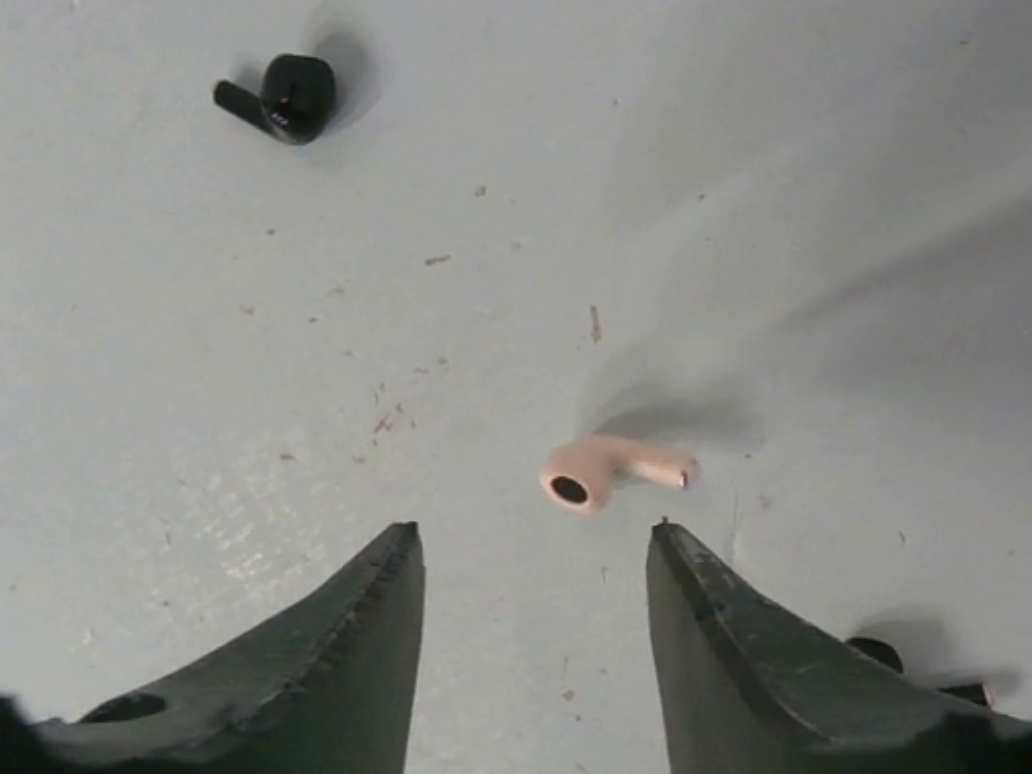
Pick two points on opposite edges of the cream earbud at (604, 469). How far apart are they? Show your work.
Physical size ≈ 2.9 cm
Endpoints: (543, 487), (676, 450)
Size in pixels = sqrt((676 - 543)^2 + (487 - 450)^2) = 138 px
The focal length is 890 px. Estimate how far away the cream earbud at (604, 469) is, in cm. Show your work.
Depth = focal length * physical size / size in pixels = 890 * 2.9 / 138 = 18.7 cm
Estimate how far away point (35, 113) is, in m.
0.216
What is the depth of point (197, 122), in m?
0.201
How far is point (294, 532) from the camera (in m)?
0.217
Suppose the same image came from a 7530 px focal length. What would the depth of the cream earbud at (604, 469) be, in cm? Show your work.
Depth = focal length * physical size / size in pixels = 7530 * 2.9 / 138 = 158.2 cm
